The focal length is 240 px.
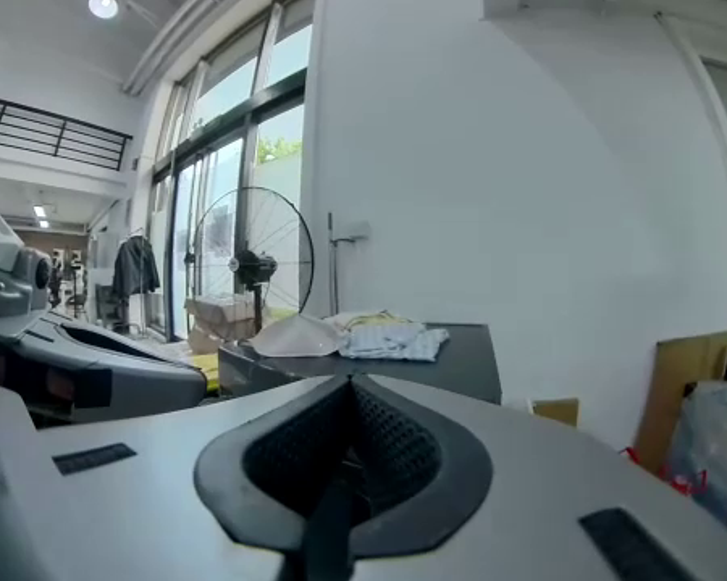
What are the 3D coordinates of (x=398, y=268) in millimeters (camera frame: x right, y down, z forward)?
(154, -94, 1074)

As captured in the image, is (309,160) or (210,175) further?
(210,175)

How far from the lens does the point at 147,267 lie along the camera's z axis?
91.01 inches

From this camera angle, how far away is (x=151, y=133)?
8.015 ft

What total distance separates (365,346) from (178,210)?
3.006m

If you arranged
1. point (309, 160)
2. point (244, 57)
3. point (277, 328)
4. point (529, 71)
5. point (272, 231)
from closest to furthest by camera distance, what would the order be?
point (277, 328) < point (529, 71) < point (309, 160) < point (272, 231) < point (244, 57)

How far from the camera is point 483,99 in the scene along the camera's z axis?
82.1 centimetres

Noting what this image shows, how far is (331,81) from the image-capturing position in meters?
1.111

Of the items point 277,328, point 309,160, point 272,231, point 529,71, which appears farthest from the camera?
point 272,231

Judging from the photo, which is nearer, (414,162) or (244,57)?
(414,162)

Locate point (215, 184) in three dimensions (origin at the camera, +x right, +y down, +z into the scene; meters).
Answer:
(-1.463, -1.002, 2.036)

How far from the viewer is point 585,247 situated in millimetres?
750

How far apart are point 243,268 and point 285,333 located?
682mm

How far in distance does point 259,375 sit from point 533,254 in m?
0.989

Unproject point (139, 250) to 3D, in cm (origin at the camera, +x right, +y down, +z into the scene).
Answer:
(-255.4, -36.2, 218.7)

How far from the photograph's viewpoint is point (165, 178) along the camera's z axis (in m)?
2.577

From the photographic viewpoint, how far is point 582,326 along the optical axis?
0.783 metres

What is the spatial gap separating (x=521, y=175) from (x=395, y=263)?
0.653 metres

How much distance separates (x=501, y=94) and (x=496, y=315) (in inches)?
38.00

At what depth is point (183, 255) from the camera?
2306mm

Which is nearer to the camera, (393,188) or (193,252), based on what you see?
(393,188)

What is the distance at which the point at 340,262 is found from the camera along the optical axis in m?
1.190

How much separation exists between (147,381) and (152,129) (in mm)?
4500
